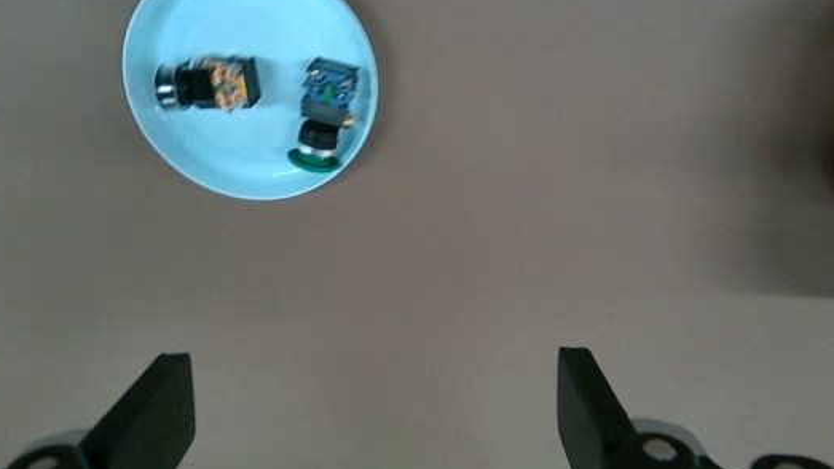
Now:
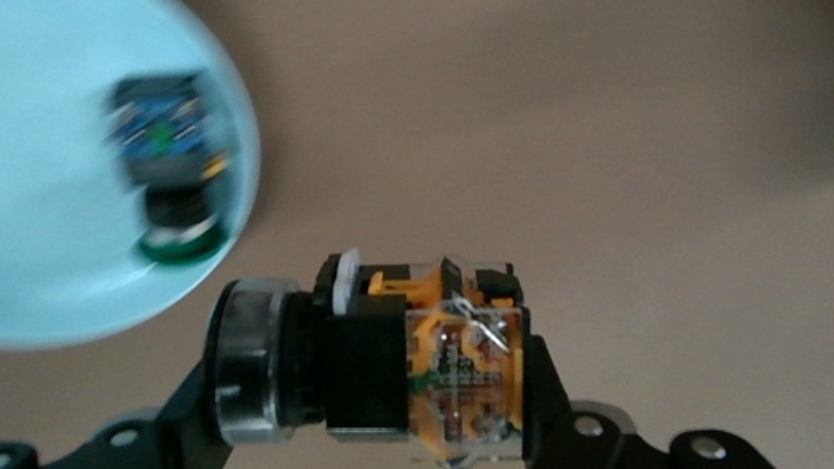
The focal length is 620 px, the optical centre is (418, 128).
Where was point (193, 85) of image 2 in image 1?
[355, 73]
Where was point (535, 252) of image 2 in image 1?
[522, 256]
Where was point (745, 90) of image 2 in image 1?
[696, 194]
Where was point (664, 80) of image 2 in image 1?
[638, 167]
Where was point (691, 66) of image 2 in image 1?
[659, 164]
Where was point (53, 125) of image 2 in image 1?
[274, 71]
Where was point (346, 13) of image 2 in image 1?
[449, 61]
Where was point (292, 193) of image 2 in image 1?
[383, 157]
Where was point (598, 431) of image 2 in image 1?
on the gripper
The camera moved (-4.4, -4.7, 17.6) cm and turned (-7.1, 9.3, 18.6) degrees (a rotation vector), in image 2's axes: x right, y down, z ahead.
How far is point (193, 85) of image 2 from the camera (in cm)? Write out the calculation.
Same point in image 1: (355, 73)
Lens distortion: small
Without the rotation = (355, 73) rotated by (7.1, -9.3, -18.6) degrees = (222, 34)
Shift in y = 34 - 85 = -51 px
Pixels from centre = 34 - 128 = -94 px
Depth = (focal length × move down - pixels from centre × move ahead) / shift = (620 × (-4.7) - (-94) × 17.6) / (-51) = (-2914 - (-1654.4)) / (-51) = -1259.6 / (-51) = 24.7 cm
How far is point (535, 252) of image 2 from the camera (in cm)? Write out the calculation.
Same point in image 1: (522, 256)
Lens distortion: small
Without the rotation = (522, 256) rotated by (7.1, -9.3, -18.6) degrees = (443, 155)
Shift in y = 155 - 252 = -97 px
Pixels from centre = 155 - 128 = 27 px
Depth = (focal length × move down - pixels from centre × move ahead) / shift = (620 × (-4.7) - 27 × 17.6) / (-97) = (-2914 - 475.2) / (-97) = -3389.2 / (-97) = 34.9 cm
